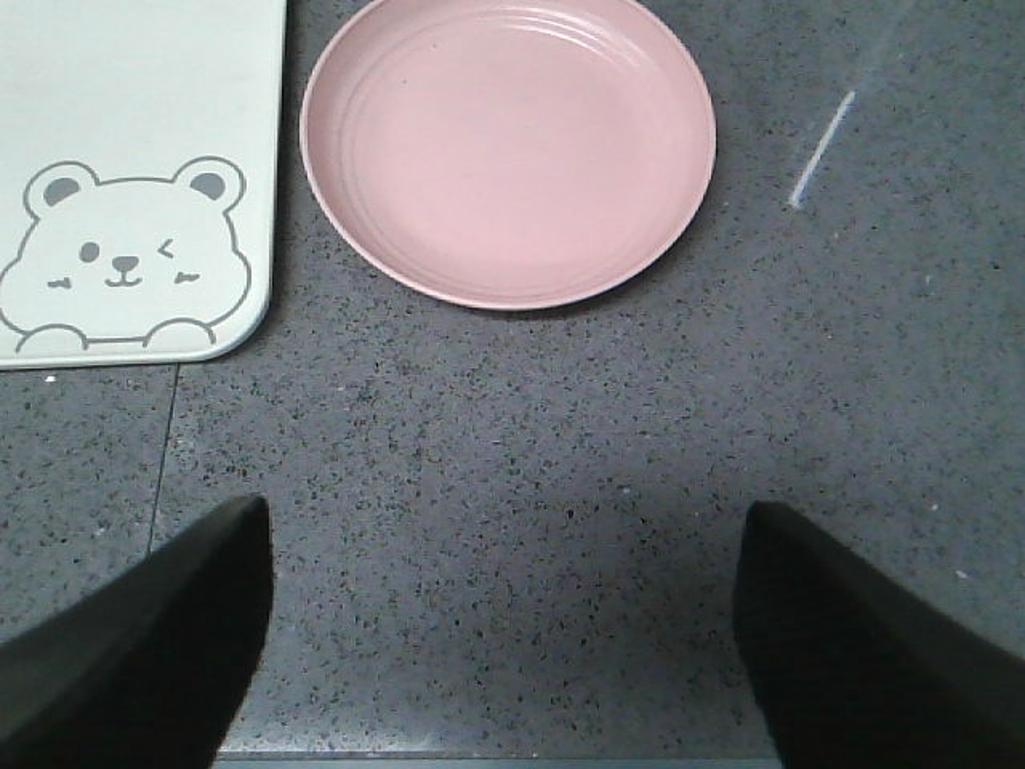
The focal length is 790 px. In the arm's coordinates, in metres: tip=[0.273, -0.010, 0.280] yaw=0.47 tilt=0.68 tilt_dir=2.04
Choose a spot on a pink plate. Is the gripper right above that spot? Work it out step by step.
Pink plate: pixel (510, 152)
Going straight down, the gripper lands at: (498, 596)
Gap right in the picture ≈ 0.002 m
Gap up in the picture ≈ 0.214 m
Picture right, in the arm's axes = (cos(yaw), sin(yaw)) = (cos(0.47), sin(0.47)) = (0.892, 0.453)
Picture up, in the arm's axes = (-sin(yaw), cos(yaw)) = (-0.453, 0.892)
Move = gap right × picture right + gap up × picture up = 0.002 × (0.892, 0.453) + 0.214 × (-0.453, 0.892) = (-0.095, 0.192) m
Target = tip + move = (0.273, -0.010) + (-0.095, 0.192) = (0.178, 0.182) m
Distance to move = √((-0.095)² + 0.192²) = 0.214 m
Lined up (within 0.02 m)? 0.214 ≥ 0.02, so no
